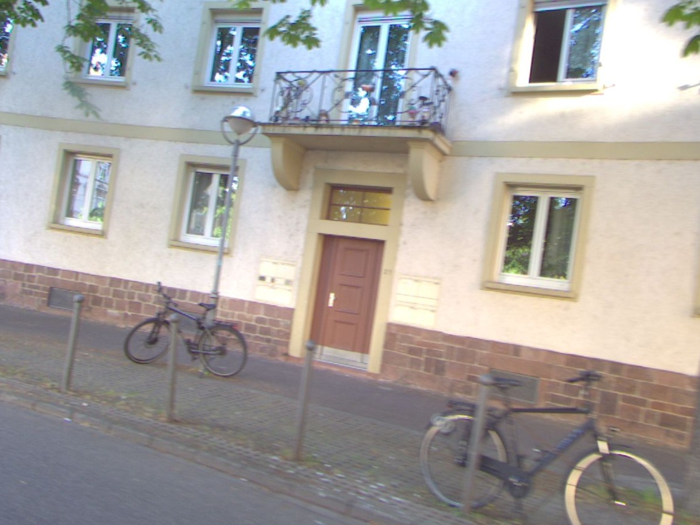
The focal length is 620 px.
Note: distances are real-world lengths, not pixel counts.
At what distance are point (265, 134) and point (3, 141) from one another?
22.1ft

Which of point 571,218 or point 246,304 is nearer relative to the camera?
point 571,218

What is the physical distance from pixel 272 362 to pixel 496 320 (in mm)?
3956

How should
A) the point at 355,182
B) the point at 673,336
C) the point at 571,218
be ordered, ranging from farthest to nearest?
1. the point at 355,182
2. the point at 571,218
3. the point at 673,336

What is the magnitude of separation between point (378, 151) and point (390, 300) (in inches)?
97.9

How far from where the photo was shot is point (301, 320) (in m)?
11.2

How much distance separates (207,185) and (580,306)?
25.8 feet

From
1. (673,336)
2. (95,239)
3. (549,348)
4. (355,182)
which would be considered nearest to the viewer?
(673,336)

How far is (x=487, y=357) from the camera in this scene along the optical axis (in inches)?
375

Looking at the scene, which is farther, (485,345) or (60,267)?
(60,267)

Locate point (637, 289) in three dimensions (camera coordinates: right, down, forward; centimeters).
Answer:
(404, 37, 860)

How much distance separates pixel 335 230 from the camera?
11.1 m

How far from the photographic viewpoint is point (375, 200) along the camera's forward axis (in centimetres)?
1342

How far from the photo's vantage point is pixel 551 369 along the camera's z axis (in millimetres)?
8999

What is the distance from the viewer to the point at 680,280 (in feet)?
27.3

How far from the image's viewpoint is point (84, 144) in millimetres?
13154

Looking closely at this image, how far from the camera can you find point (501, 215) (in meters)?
9.73

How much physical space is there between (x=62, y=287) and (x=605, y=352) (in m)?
10.6

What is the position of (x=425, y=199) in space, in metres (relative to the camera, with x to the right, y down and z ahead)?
(1.26, -0.99, 10.24)

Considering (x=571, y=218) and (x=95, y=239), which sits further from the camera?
(x=95, y=239)

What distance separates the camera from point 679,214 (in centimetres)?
844

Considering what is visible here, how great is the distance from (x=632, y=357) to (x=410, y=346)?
3360 millimetres

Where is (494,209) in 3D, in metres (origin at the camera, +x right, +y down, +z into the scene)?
(2.29, -0.81, 9.76)
